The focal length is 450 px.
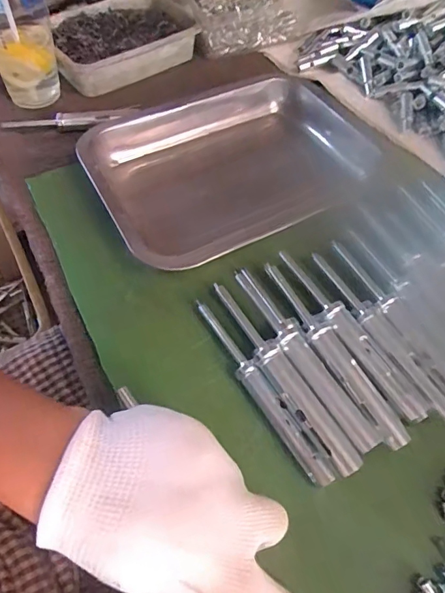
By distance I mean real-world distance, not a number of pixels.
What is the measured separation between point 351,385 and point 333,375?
13 mm

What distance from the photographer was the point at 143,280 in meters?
0.366

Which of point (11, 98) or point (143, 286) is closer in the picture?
point (143, 286)

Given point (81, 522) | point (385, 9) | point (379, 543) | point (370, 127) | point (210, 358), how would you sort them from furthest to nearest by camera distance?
point (385, 9) → point (370, 127) → point (210, 358) → point (379, 543) → point (81, 522)

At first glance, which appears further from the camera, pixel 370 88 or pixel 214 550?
pixel 370 88

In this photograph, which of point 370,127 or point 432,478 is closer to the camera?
point 432,478

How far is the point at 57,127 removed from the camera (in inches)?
18.09

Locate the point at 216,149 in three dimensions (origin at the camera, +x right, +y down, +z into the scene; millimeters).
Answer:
(-6, -154, 465)

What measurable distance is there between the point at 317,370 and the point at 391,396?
1.92 inches

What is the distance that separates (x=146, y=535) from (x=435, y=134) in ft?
1.535

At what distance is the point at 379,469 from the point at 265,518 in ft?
0.338

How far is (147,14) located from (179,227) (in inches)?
13.95

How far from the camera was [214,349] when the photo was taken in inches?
13.33

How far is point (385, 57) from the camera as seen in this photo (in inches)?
20.57

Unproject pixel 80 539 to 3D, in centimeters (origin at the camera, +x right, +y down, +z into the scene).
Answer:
(-6.6, 11.2, 21.4)

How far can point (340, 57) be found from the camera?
1.771 feet

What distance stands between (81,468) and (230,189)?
0.290 m

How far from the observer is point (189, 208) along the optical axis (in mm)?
415

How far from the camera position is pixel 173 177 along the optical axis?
0.426 meters

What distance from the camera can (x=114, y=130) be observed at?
1.376 ft

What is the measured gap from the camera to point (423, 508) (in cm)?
29.8

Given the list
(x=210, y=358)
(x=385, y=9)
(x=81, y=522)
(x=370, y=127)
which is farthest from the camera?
(x=385, y=9)

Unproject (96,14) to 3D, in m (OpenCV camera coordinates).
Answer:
(-0.162, -0.363, 0.546)
